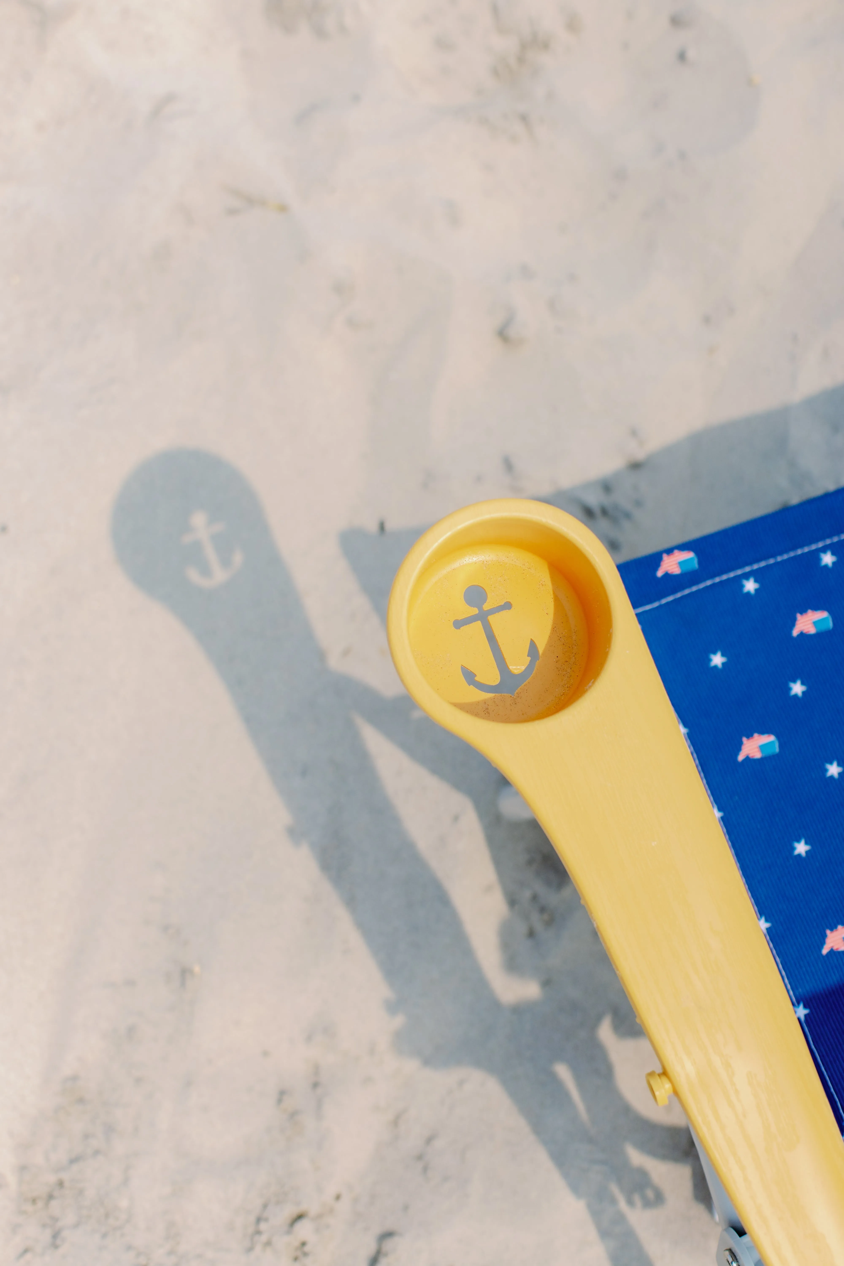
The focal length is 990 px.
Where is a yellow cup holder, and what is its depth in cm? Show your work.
Position in the image: (502, 615)
Edges: (409, 560), (599, 671)
Size in pixels = √((599 - 409)² + (671 - 560)²) = 220 px
Real size ≈ 8.3 cm
Depth = focal length × real size / size in pixels = 990 × 8.3 / 220 = 37.4 cm
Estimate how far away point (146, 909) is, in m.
0.504
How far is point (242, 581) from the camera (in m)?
0.523
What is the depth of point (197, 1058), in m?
0.498
